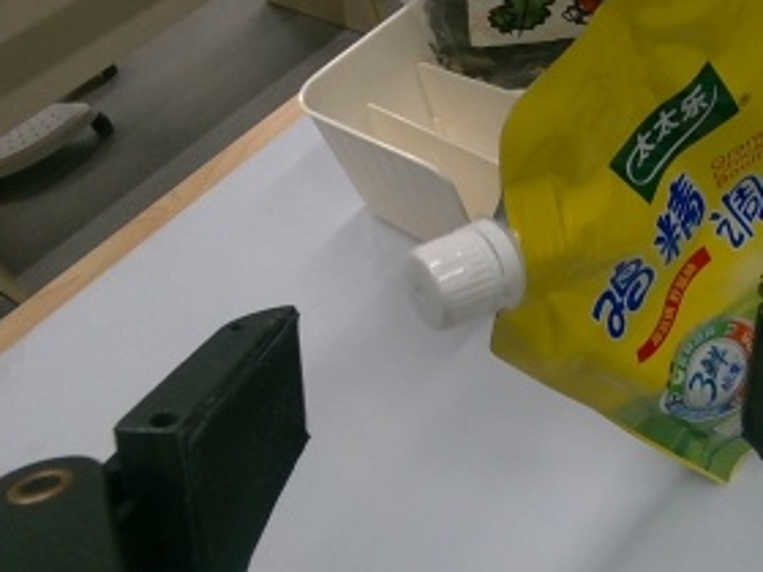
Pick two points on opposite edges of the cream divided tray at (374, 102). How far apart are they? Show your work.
Real span ≈ 9.6 cm
Opposite edges: (355, 181), (483, 83)
Apparent span = √((483 − 355)² + (181 − 83)²) = 161 px
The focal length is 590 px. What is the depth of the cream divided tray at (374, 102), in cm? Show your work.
Depth = focal length × real span / apparent span = 590 × 9.6 / 161 = 35.2 cm
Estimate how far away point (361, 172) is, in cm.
33.8
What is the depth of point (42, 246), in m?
1.456
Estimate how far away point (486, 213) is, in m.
0.343
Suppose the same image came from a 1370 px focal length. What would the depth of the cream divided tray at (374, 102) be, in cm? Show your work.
Depth = focal length × real span / apparent span = 1370 × 9.6 / 161 = 81.7 cm
